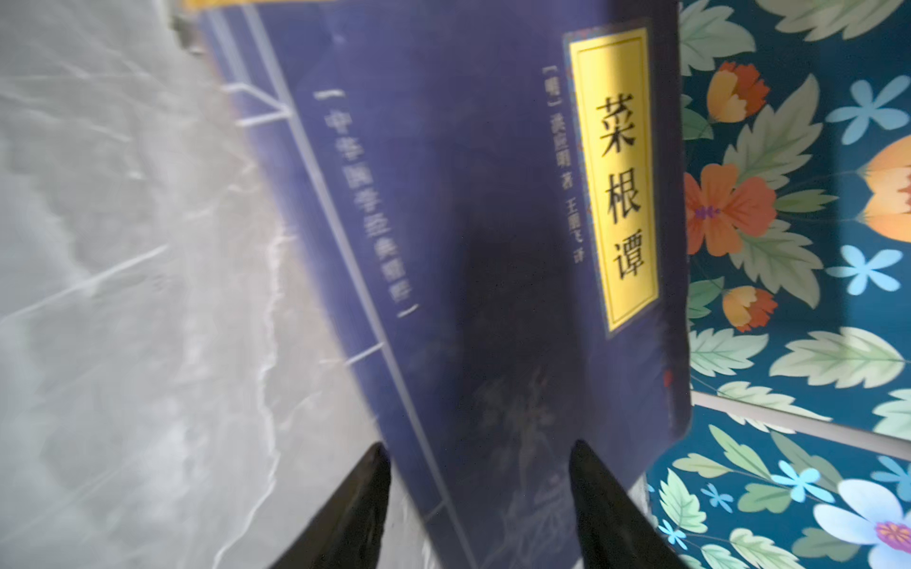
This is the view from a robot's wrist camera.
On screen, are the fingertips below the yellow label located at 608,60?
yes
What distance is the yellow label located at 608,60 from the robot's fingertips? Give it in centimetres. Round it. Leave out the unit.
12
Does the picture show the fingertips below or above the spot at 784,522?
above
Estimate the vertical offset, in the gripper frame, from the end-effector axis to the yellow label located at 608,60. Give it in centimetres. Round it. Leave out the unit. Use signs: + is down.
-10
